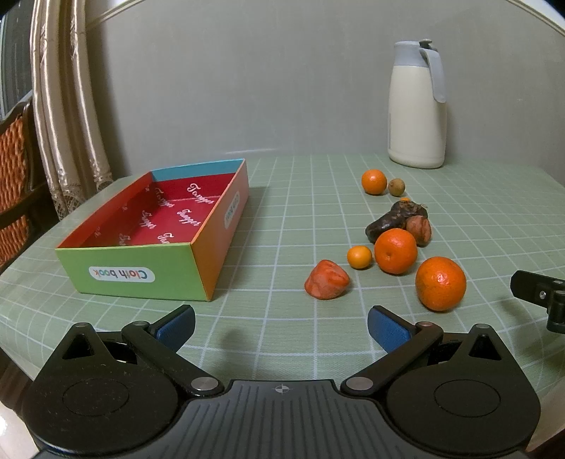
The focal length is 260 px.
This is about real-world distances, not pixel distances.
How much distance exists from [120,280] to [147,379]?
184 mm

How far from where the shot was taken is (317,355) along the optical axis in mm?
164

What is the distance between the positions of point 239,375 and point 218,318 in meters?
0.057

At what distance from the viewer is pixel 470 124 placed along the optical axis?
51.6 centimetres

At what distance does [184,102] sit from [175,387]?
0.702 m

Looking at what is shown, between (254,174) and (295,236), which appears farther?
(254,174)

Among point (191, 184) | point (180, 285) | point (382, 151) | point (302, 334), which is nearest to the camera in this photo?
point (302, 334)

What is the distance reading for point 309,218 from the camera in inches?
13.11

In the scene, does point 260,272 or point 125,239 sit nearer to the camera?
point 260,272

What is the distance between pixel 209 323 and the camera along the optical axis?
0.643 ft

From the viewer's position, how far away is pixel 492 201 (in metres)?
0.341

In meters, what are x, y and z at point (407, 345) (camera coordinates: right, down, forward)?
(0.042, 0.034, 0.077)

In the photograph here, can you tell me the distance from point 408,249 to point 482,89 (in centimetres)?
63.9

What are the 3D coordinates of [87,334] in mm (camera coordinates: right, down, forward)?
(-71, 33, 72)

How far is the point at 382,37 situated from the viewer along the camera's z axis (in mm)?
449

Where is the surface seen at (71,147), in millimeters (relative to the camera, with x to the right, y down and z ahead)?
(-613, -280, 550)

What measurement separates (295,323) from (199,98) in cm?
62.1

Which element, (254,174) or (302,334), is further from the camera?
(254,174)

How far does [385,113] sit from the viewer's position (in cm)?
55.1

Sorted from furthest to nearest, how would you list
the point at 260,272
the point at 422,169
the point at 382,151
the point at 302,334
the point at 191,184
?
the point at 382,151 > the point at 422,169 > the point at 191,184 > the point at 260,272 > the point at 302,334

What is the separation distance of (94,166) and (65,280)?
21.22 inches

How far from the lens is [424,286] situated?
0.173 m

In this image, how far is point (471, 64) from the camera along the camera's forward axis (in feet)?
1.408
